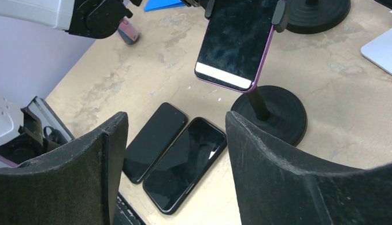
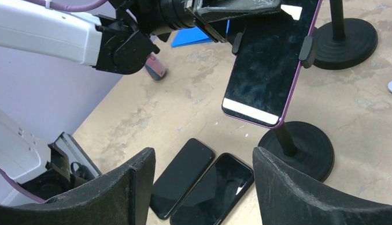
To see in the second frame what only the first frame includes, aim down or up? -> down
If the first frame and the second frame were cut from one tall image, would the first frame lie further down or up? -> down
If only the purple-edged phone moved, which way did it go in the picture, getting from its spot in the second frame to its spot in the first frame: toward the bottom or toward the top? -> toward the top
